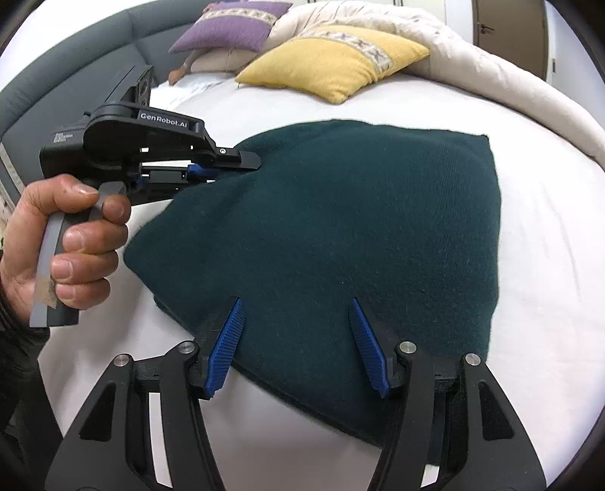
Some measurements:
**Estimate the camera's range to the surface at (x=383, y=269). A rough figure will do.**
approximately 13 cm

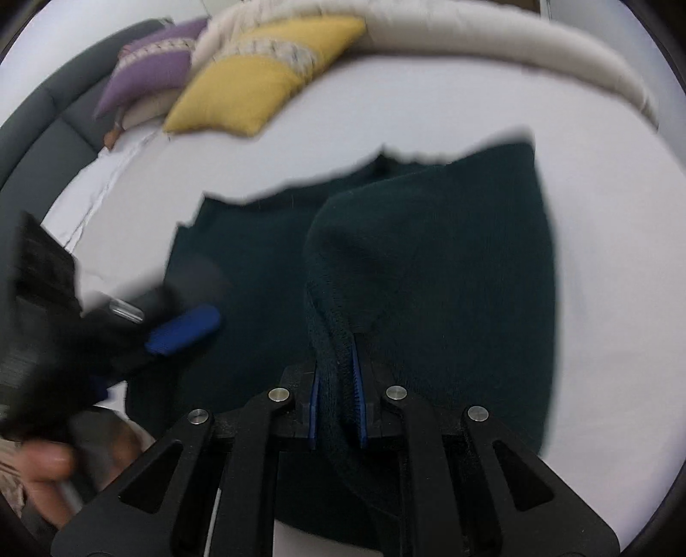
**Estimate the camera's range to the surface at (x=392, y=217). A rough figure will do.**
approximately 14 cm

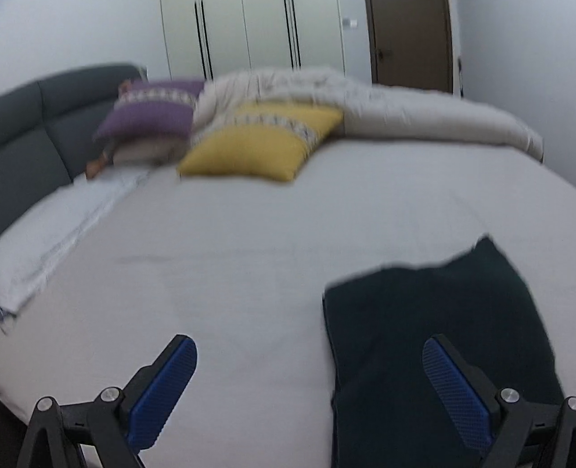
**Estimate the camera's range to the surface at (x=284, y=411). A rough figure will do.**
approximately 22 cm

